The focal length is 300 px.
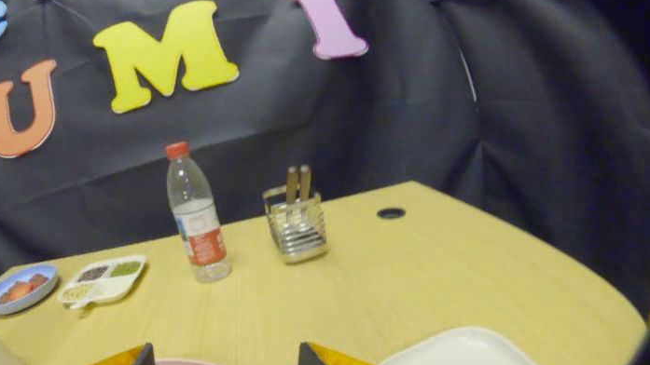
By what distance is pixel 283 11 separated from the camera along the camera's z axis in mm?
728

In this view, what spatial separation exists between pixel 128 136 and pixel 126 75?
202mm

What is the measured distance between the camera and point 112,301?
13.55 inches

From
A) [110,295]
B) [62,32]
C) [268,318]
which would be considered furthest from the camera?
[62,32]

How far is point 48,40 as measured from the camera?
1.655ft

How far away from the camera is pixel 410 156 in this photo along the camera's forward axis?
2.951 ft

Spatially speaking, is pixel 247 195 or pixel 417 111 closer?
pixel 247 195

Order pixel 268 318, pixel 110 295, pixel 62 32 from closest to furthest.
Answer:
pixel 268 318 < pixel 110 295 < pixel 62 32

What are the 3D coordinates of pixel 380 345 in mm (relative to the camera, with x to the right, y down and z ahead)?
(68, 176, 251)

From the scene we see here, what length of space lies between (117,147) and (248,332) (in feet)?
2.182

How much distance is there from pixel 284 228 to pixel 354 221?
0.192m

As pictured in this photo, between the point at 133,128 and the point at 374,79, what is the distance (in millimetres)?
692

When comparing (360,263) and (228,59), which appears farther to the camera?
(228,59)

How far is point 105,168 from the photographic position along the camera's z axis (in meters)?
0.646

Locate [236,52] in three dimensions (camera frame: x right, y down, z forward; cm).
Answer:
(-21.0, -41.3, 72.4)

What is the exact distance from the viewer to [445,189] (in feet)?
3.074

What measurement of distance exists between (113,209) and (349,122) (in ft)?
2.365

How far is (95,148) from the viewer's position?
0.627 metres

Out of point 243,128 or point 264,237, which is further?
point 243,128

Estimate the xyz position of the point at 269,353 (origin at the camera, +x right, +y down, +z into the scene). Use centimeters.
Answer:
(-4.5, 19.5, 25.1)

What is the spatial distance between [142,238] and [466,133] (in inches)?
41.92

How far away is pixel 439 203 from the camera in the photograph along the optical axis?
1.981ft

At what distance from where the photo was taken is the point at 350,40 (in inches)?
31.14
